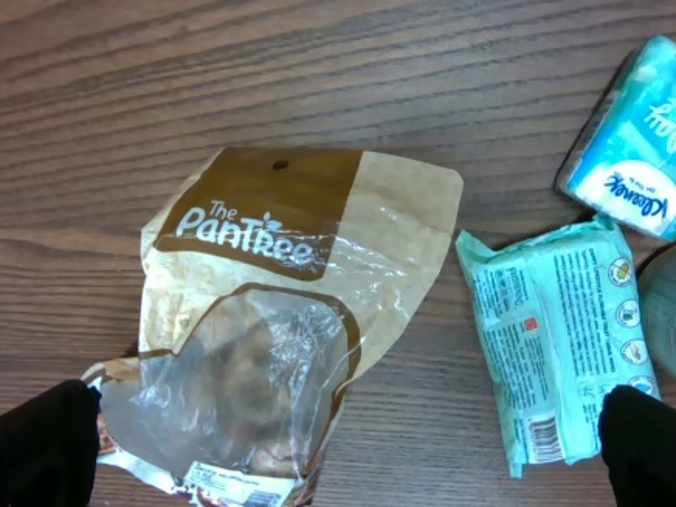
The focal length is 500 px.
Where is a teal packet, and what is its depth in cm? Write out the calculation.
Location: (554, 289)
Opposite edges: (485, 355), (639, 319)
Span in the image = √((639 - 485)² + (355 - 319)²) = 158 px
True span ≈ 6.9 cm
Distance from the camera = focal length × true span / span in the image = 500 × 6.9 / 158 = 21.8 cm
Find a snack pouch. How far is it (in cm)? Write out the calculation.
Location: (298, 236)
Opposite edges: (143, 266), (378, 358)
Span in the image = √((378 - 143)² + (358 - 266)²) = 252 px
True span ≈ 10.8 cm
Distance from the camera = focal length × true span / span in the image = 500 × 10.8 / 252 = 21.4 cm
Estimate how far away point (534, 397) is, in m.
0.23
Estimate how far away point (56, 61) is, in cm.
26.2
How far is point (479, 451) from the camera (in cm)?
26.3
